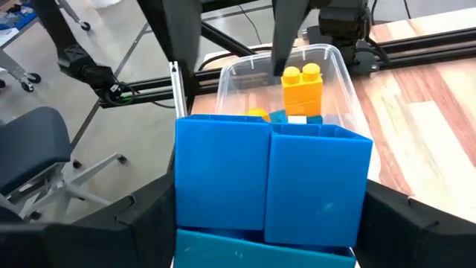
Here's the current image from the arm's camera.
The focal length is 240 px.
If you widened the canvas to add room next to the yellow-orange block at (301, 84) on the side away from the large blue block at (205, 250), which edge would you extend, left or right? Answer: right
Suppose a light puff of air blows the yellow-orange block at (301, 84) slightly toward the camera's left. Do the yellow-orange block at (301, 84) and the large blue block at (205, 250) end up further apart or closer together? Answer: closer together
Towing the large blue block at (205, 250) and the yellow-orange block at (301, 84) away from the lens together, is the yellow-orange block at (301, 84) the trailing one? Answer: no
